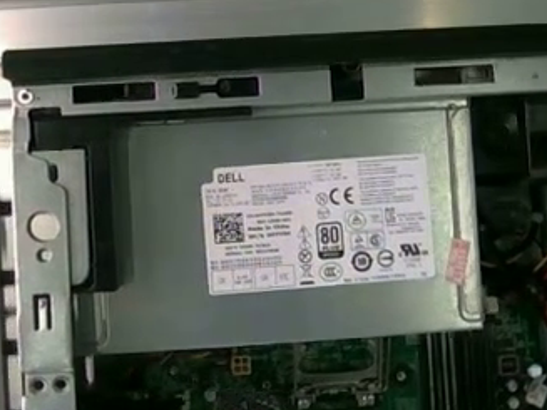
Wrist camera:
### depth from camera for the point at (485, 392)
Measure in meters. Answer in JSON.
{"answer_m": 0.379}

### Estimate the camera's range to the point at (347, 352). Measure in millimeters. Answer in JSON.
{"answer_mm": 373}

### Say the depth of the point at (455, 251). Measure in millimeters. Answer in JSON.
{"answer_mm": 233}

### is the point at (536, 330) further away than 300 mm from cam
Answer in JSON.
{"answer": true}

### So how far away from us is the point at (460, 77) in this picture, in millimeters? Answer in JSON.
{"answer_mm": 222}

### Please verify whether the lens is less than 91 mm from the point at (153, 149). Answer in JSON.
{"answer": false}

